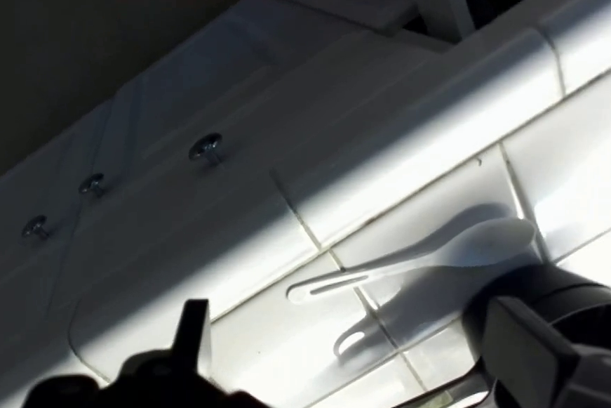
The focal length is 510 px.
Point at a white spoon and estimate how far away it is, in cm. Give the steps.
Pixel: (494, 239)
Edges: (289, 299), (535, 229)
Size in the image = √((535 − 289)² + (299 − 229)²) = 256 px
Physical size ≈ 15.7 cm
Distance = focal length × physical size ÷ size in the image = 510 × 15.7 ÷ 256 = 31.3 cm
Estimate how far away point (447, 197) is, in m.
0.294
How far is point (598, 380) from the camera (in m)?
0.108
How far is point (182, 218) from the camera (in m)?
0.355
